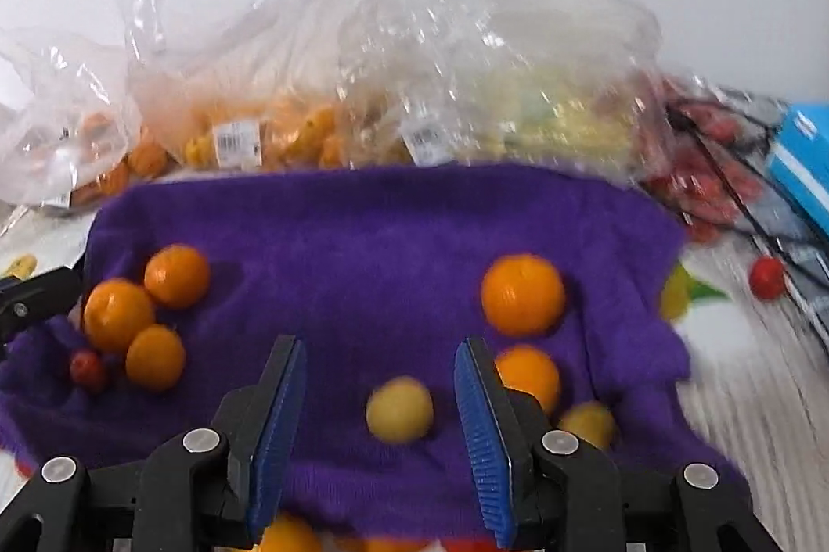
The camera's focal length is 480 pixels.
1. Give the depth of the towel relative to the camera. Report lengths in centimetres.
31.3
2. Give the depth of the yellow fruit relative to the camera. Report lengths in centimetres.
18.5
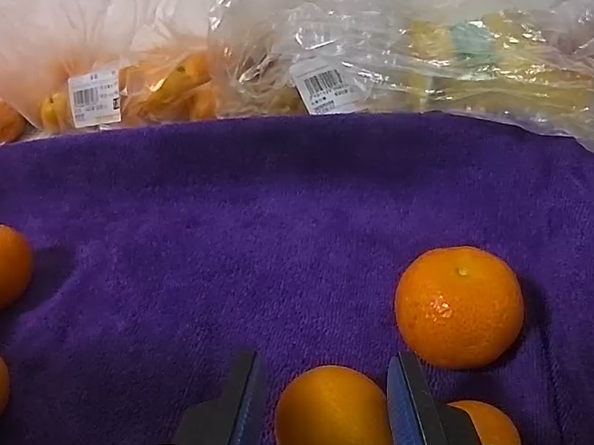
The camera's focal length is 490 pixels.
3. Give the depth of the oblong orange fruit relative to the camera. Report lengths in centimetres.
11.0
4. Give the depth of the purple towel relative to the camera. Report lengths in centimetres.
22.9
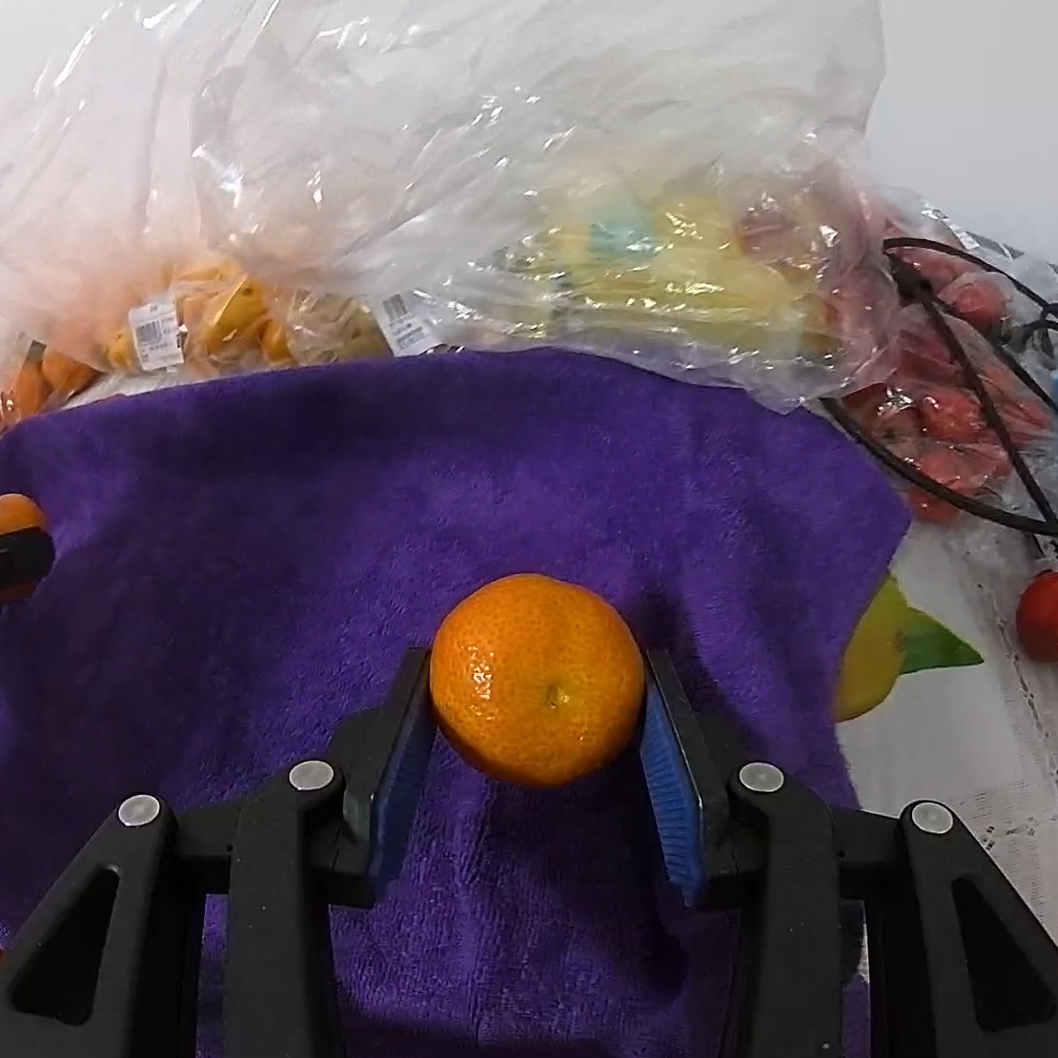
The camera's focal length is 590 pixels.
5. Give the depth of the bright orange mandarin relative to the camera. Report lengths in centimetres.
9.7
